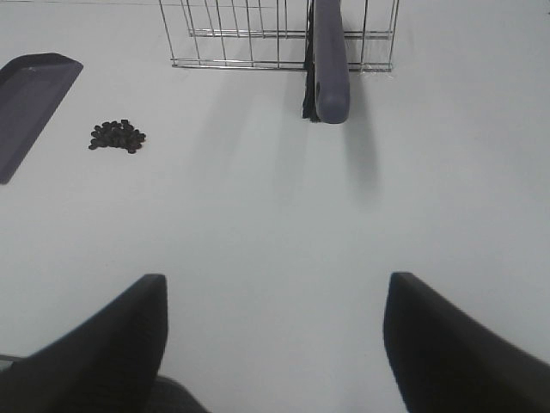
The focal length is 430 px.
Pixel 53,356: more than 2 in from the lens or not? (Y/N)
Y.

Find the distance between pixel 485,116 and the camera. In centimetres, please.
About 50.2 cm.

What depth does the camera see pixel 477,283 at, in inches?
It's about 14.6 in away.

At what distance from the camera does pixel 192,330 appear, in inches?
14.1 in or so.

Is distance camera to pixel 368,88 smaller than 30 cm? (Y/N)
N.

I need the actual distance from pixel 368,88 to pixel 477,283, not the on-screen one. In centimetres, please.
It's about 28.0 cm.

